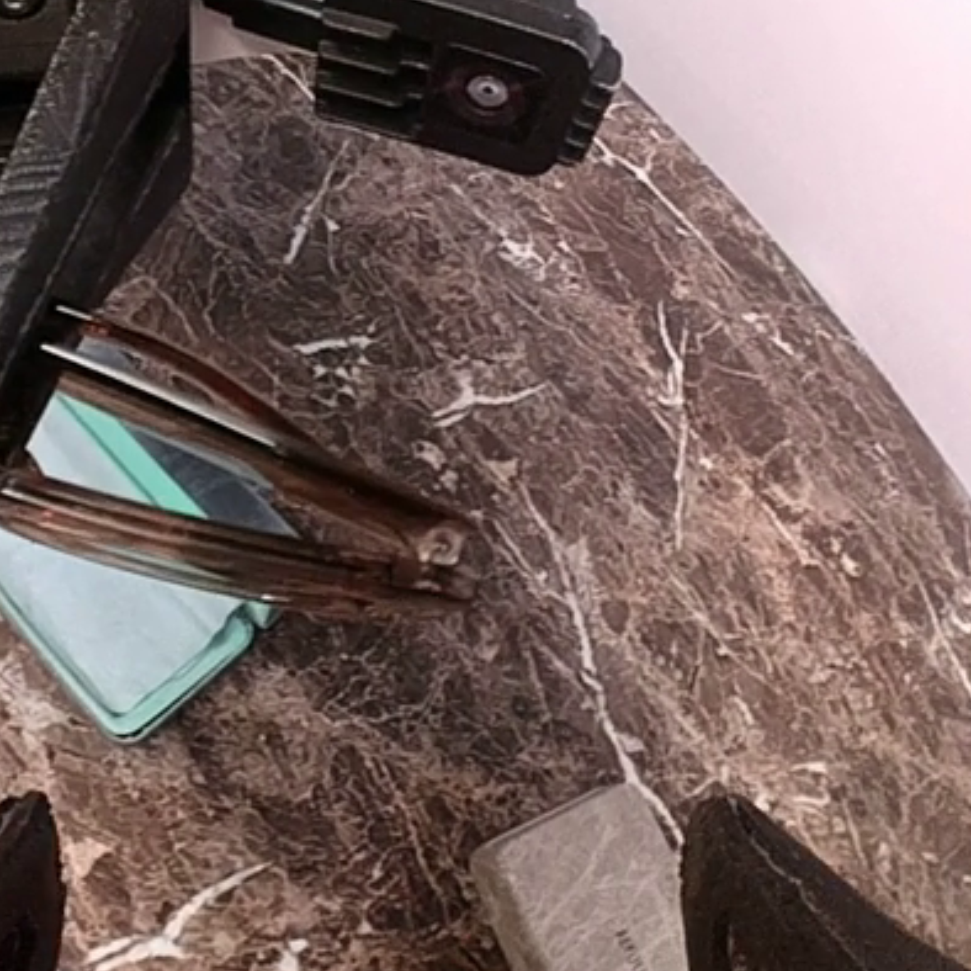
[request] Please report the distance between the lens and the small grey box at <580, 888>.
A. 21 inches B. 44 inches C. 10 inches
[reply] C
[request] need to line up on the small grey box at <580, 888>, how much each way
A. 3 inches left, 7 inches up B. 3 inches right, 7 inches up C. 3 inches right, 7 inches down D. 3 inches left, 7 inches down
[reply] C
